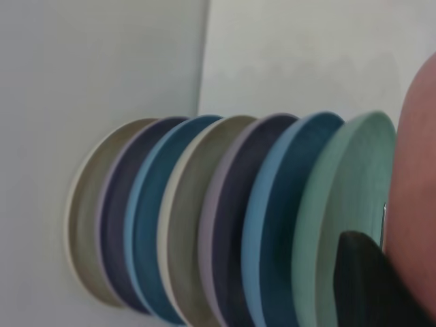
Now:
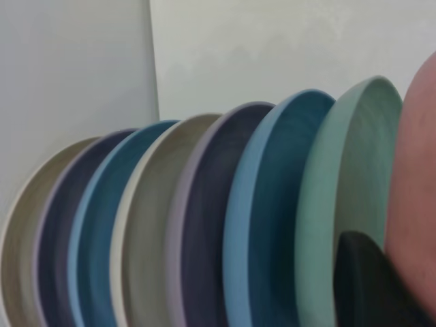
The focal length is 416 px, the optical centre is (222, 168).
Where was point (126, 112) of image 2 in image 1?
[172, 102]
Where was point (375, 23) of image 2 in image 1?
[389, 68]
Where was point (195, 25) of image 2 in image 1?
[243, 41]
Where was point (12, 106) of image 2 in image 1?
[88, 82]
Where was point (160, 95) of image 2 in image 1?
[202, 93]
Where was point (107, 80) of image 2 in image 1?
[162, 73]
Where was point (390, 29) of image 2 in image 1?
[401, 76]
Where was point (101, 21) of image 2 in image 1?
[166, 24]
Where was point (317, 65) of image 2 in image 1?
[337, 93]
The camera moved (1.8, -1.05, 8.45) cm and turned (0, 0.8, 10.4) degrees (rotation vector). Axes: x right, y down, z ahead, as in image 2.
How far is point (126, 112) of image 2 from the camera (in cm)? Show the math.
In image 1: (172, 102)
Lens distortion: small
With the camera's turn undone = (172, 102) rotated by (0, -0.8, -10.4) degrees = (155, 113)
Disparity in x = 155 - 126 = 29 px
Pixels from centre = 155 - 222 = -67 px
Depth = (focal length × move right - pixels from centre × move ahead) / disparity = (416 × 1.8 - (-67) × 8.45) / 29 = (748.8 - (-566.15)) / 29 = 1314.95 / 29 = 45.3 cm
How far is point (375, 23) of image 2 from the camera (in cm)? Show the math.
In image 1: (389, 68)
Lens distortion: small
With the camera's turn undone = (389, 68) rotated by (0, -0.8, -10.4) degrees = (362, 41)
Disparity in y = 41 - 23 = 18 px
Pixels from centre = 41 - 168 = -127 px
Depth = (focal length × move down - pixels from centre × move ahead) / disparity = (416 × (-1.05) - (-127) × 8.45) / 18 = (-436.8 - (-1073.15)) / 18 = 636.35 / 18 = 35.4 cm
